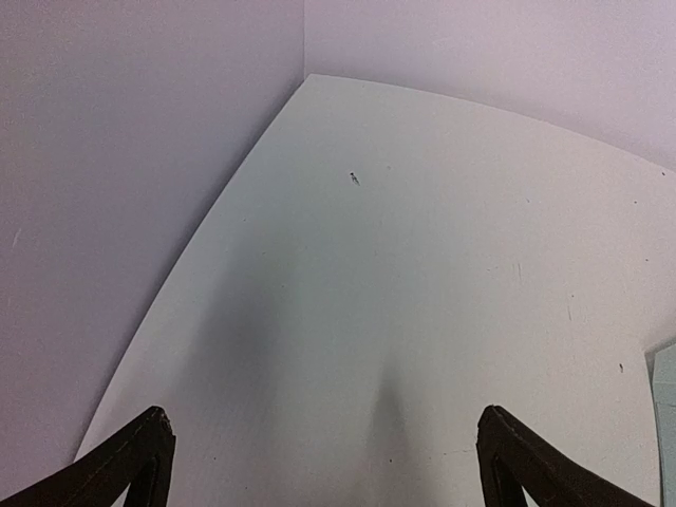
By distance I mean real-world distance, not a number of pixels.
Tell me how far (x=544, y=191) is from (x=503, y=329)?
159 millimetres

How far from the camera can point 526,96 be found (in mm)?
371

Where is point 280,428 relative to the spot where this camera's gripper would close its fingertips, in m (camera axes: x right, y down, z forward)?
(-0.022, 0.032, 0.059)

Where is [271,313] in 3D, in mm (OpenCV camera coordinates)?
(-31, 36, 195)

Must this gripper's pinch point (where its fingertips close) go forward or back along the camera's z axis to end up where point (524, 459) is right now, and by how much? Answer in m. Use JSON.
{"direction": "back", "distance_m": 0.027}

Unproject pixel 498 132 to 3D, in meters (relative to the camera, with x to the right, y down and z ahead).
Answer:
(0.181, -0.122, 0.341)

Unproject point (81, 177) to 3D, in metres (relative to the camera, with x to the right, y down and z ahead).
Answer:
(-0.102, -0.029, 0.123)

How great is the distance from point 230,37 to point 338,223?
0.150 metres

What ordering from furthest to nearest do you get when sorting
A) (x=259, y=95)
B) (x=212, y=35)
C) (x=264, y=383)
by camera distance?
(x=259, y=95)
(x=212, y=35)
(x=264, y=383)

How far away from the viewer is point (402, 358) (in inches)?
7.00

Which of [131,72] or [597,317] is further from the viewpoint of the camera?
[597,317]

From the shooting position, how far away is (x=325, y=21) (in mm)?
368

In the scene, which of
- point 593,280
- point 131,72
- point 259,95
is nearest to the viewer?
point 131,72

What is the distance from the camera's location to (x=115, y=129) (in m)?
0.136

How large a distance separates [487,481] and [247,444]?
108mm

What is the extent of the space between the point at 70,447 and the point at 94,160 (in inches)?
5.37

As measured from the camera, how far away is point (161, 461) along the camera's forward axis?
0.083m

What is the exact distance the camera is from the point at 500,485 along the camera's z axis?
2.99 inches

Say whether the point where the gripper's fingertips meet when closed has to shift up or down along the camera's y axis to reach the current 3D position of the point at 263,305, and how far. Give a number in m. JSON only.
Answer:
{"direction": "up", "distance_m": 0.020}

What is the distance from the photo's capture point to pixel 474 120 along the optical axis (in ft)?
1.159

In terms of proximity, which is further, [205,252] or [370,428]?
[205,252]

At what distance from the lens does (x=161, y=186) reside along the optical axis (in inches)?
7.10

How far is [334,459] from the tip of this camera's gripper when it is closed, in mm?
66

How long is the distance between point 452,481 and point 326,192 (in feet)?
0.669

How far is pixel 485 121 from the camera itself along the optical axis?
354 mm

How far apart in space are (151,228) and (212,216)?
0.066 metres

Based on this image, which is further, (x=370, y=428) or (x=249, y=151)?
(x=249, y=151)
